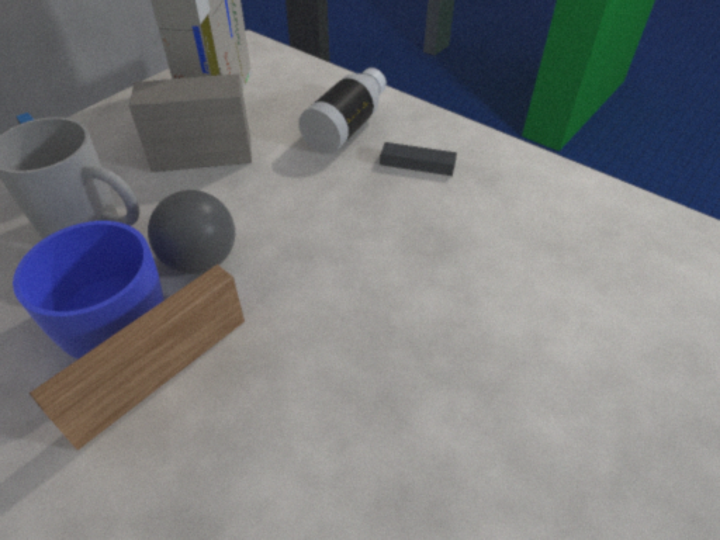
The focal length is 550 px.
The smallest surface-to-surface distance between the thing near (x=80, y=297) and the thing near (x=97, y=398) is 18 millimetres.
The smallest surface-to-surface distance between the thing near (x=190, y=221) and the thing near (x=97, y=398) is 28 millimetres.
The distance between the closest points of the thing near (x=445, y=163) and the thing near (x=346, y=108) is 33 millimetres.
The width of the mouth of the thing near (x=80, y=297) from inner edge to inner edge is 81 millimetres.
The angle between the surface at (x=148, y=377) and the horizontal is 90 deg.
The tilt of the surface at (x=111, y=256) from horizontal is 85 deg.
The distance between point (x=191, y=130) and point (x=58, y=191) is 138 millimetres.
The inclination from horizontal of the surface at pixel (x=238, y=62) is 90 deg.
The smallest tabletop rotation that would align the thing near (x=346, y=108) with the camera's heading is 30 deg.
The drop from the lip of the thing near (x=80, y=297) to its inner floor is 54 millimetres.
